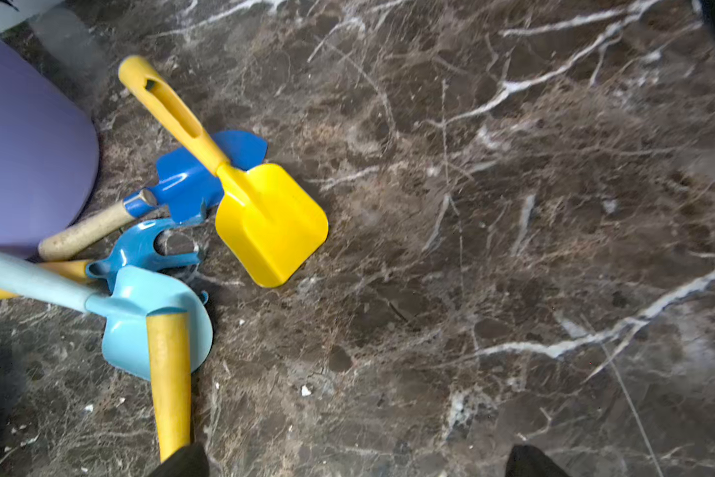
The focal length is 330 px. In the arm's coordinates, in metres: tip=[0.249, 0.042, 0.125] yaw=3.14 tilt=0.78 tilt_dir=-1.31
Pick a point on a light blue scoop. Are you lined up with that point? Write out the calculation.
Light blue scoop: pixel (146, 291)
Spot straight below the gripper: (402, 411)
Gap right in the picture ≈ -0.188 m
Gap up in the picture ≈ 0.076 m
Picture right, in the arm's axes = (cos(yaw), sin(yaw)) = (cos(3.14), sin(3.14)) = (-1.000, 0.002)
Picture up, in the arm's axes = (-sin(yaw), cos(yaw)) = (-0.002, -1.000)
Move = gap right × picture right + gap up × picture up = -0.188 × (-1.000, 0.002) + 0.076 × (-0.002, -1.000) = (0.188, -0.076) m
Goal = tip + move = (0.249, 0.042) + (0.188, -0.076) = (0.437, -0.034) m
Length of the move = √(0.188² + (-0.076)²) = 0.203 m
Lined up (within 0.02 m)? 0.203 ≥ 0.02, so no
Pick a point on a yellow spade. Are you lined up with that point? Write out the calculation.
Yellow spade: pixel (270, 220)
Spot straight below the gripper: (402, 411)
Gap right in the picture ≈ -0.094 m
Gap up in the picture ≈ 0.125 m
Picture right, in the arm's axes = (cos(yaw), sin(yaw)) = (cos(3.14), sin(3.14)) = (-1.000, 0.002)
Picture up, in the arm's axes = (-sin(yaw), cos(yaw)) = (-0.002, -1.000)
Move = gap right × picture right + gap up × picture up = -0.094 × (-1.000, 0.002) + 0.125 × (-0.002, -1.000) = (0.094, -0.125) m
Goal = tip + move = (0.249, 0.042) + (0.094, -0.125) = (0.343, -0.083) m
Length of the move = √(0.094² + (-0.125)²) = 0.156 m
Lined up (within 0.02 m)? 0.156 ≥ 0.02, so no
